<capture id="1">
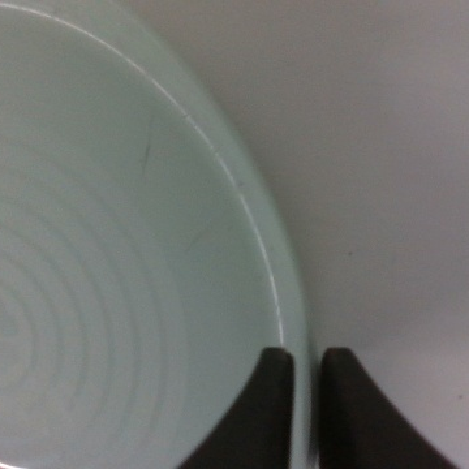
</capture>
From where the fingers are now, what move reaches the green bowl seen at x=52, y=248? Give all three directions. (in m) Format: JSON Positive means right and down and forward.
{"right_m": -0.063, "down_m": -0.015, "forward_m": 0.039}
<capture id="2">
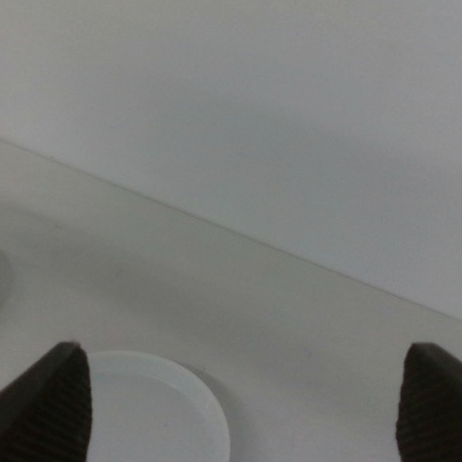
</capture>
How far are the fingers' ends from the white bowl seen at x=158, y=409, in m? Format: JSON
{"value_m": 0.429}
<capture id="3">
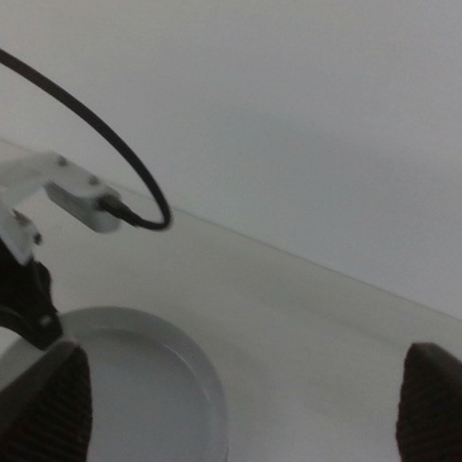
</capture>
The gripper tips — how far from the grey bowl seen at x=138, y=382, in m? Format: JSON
{"value_m": 0.435}
